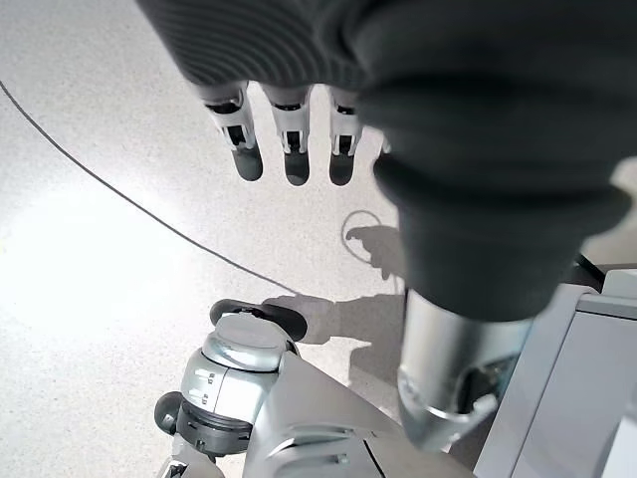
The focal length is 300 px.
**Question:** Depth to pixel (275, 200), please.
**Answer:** 0.649 metres

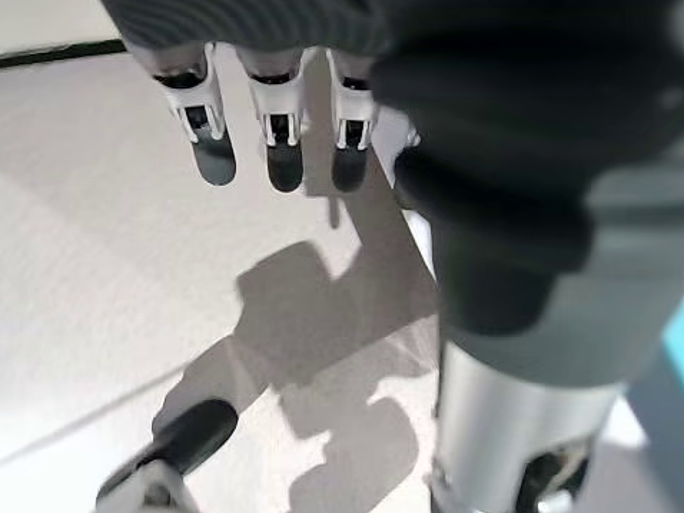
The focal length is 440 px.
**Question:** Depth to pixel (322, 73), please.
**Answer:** 0.782 metres

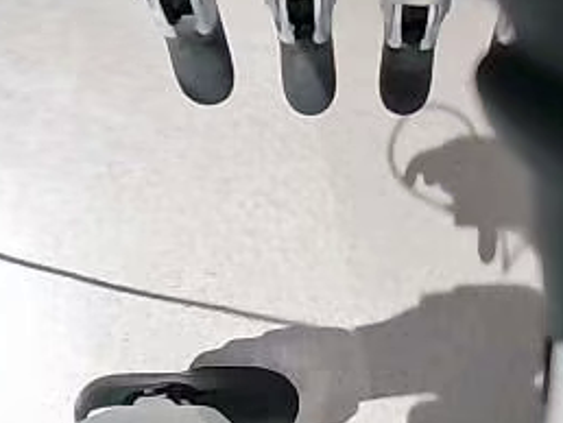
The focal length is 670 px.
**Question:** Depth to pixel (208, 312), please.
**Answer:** 0.630 metres

